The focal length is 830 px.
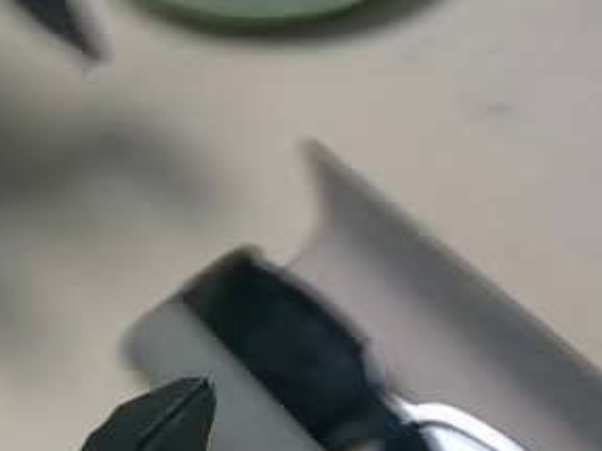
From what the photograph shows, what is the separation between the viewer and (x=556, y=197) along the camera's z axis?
309 mm

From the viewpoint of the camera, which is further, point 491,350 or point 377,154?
point 377,154

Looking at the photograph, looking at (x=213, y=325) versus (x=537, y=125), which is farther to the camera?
(x=537, y=125)

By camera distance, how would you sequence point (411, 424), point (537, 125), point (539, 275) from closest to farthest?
point (411, 424) → point (539, 275) → point (537, 125)

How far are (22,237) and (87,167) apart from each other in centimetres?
3.9

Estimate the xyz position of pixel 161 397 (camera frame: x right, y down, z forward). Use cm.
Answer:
(-1.9, 2.3, 11.0)

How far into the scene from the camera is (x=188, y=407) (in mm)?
109

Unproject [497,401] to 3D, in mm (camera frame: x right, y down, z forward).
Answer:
(61, 54, 248)

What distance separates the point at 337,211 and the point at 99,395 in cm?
9.8

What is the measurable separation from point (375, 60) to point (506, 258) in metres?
0.12

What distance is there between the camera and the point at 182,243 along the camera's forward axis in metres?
0.30

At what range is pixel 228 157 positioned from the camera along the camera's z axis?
0.33m

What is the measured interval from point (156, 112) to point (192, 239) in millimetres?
68

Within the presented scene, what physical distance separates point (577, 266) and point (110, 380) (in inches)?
6.48

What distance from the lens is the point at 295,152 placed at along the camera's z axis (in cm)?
32.9

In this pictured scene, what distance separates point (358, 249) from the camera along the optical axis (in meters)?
0.28

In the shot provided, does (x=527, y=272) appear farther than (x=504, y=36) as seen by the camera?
No

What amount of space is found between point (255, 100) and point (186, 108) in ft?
0.09

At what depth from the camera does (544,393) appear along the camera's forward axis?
23.6 cm

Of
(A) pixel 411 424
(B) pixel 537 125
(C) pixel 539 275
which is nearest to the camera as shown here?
(A) pixel 411 424

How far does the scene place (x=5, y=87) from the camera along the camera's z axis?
0.36 metres

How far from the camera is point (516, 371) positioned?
9.51 inches

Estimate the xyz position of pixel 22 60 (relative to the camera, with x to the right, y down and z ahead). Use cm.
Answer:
(-11.8, -6.9, 36.9)
